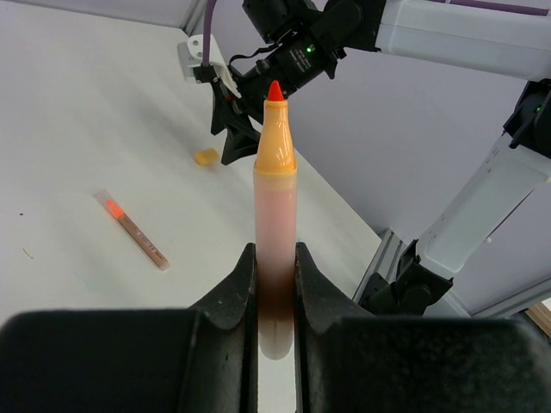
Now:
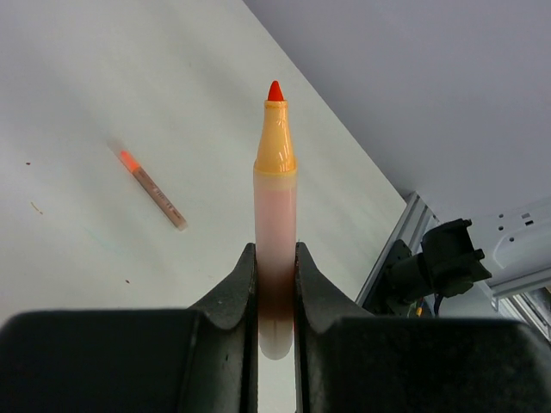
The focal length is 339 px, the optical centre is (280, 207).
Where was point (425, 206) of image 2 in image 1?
[400, 241]
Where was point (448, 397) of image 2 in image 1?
on the gripper
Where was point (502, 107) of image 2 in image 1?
[455, 146]
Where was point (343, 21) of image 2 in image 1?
hidden
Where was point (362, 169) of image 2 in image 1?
[335, 209]
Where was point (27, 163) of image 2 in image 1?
[21, 214]
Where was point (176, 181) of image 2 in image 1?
[158, 226]
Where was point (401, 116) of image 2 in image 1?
[368, 159]
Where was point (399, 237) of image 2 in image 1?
[375, 271]
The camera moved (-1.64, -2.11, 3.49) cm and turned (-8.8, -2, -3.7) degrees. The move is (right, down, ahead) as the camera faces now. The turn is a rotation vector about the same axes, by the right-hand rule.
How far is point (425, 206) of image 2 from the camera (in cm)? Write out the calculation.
Match in image 1: (400, 241)
Lens distortion: small
Without the rotation = (400, 241) rotated by (8.8, 2, 3.7) degrees = (412, 197)
Parallax in x = 412 - 425 = -13 px
Pixels from centre = 412 - 280 = 132 px
Depth = (focal length * move right - pixels from centre * move ahead) / parallax = (339 * (-1.64) - 132 * 3.49) / (-13) = (-555.96 - 460.68) / (-13) = -1016.64 / (-13) = 78.2 cm
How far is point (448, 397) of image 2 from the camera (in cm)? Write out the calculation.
Match in image 1: it moves with the camera, so can't triangulate
Depth: about 3.0 cm
